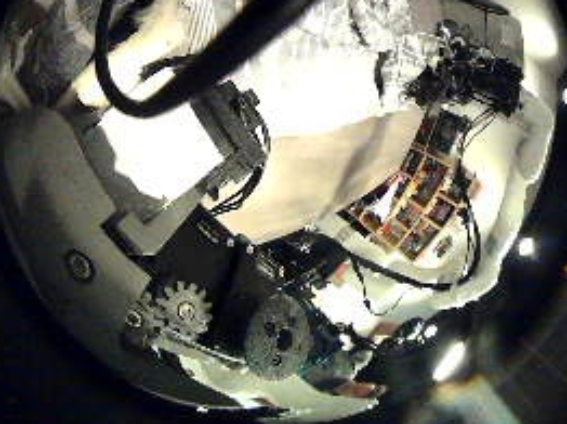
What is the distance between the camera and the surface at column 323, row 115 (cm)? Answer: 20.3
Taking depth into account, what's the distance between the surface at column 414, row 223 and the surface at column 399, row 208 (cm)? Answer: 32.8
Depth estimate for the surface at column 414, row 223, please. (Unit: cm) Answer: 209.2
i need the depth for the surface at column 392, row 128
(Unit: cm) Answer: 43.3
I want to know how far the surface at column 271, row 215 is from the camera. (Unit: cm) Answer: 34.8
